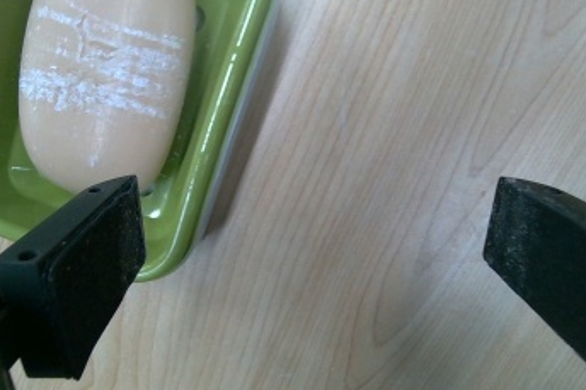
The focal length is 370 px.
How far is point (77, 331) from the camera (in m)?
0.065
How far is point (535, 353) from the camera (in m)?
0.168
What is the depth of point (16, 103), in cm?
14.1
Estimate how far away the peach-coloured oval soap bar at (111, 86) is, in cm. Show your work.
Actual size: about 5.6 cm
Opposite edges: (19, 86), (184, 86)
Apparent size = 184 - 19 = 165 px
Distance = focal length * actual size / apparent size = 370 * 5.6 / 165 = 12.6 cm
